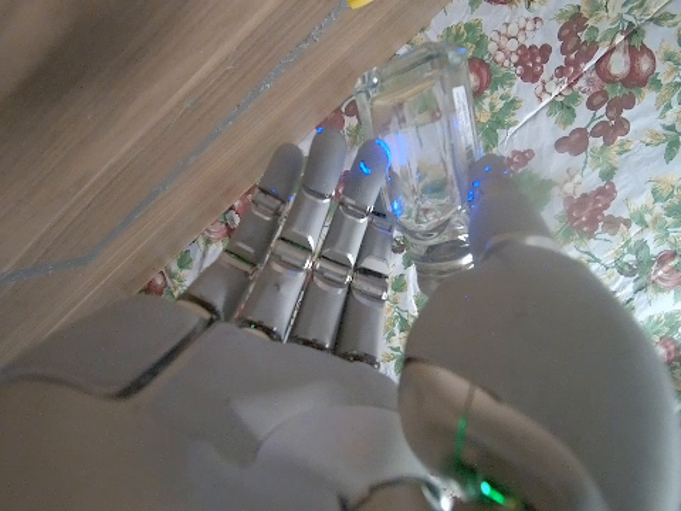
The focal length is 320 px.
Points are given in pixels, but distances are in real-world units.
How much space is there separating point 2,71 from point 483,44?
602 millimetres

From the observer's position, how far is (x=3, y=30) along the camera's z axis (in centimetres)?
13.4

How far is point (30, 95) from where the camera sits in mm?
164

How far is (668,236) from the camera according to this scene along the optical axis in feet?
1.78

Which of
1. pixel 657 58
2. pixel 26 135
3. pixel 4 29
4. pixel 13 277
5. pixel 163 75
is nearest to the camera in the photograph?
pixel 4 29

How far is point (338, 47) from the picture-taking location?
36.9 centimetres

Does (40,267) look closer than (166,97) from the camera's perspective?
No

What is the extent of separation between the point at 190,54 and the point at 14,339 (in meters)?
0.41

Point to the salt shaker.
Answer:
(420, 135)

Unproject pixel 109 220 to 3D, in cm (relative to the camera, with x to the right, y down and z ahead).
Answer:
(-22.6, -3.1, 32.1)

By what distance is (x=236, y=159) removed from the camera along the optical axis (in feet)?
1.39

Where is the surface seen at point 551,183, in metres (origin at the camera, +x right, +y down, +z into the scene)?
(0.372, -0.117, 0.551)

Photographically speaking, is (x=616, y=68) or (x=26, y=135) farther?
(x=616, y=68)

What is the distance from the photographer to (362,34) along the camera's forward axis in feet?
1.26

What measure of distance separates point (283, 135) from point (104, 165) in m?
0.27

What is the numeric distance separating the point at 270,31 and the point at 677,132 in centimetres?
67.0

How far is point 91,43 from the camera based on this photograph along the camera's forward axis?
0.16 meters

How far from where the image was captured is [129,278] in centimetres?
51.9
